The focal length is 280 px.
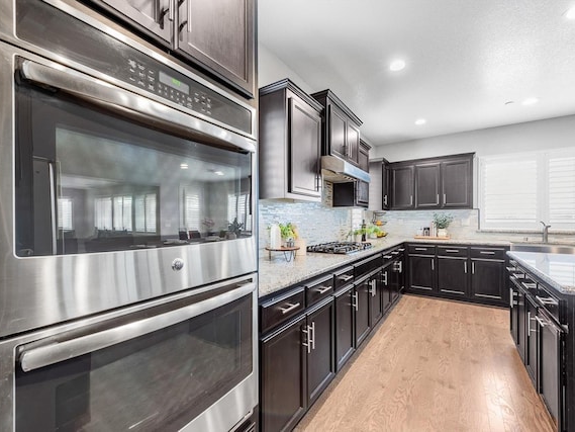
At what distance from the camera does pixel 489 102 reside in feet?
12.0

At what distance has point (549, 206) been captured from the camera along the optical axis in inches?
167

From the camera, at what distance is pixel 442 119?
4.30m

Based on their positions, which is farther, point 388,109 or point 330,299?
point 388,109

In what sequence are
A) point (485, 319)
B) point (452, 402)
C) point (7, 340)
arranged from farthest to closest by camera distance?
1. point (485, 319)
2. point (452, 402)
3. point (7, 340)

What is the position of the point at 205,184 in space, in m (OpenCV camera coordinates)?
(-0.28, -0.11, 0.98)

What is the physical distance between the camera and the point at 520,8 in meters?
1.99

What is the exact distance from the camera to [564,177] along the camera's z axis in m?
4.15

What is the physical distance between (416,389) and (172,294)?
214cm

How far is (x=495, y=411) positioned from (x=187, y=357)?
2166mm

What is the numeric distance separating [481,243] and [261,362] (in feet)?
13.4

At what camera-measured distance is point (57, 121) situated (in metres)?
0.62

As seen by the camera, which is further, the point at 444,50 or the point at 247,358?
the point at 444,50

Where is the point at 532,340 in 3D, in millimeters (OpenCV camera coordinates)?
(1827, 928, 2065)

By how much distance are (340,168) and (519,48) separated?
6.19 ft

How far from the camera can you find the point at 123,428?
0.77 m

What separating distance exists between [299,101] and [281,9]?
637mm

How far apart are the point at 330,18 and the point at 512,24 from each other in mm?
1436

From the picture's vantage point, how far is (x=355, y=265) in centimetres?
253

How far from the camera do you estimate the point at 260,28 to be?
228cm

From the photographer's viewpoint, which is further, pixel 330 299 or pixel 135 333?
pixel 330 299

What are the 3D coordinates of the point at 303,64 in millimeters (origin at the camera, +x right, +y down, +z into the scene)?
(162, -1504, 2788)

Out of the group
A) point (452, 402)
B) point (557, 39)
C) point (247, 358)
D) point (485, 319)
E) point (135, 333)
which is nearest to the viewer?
point (135, 333)
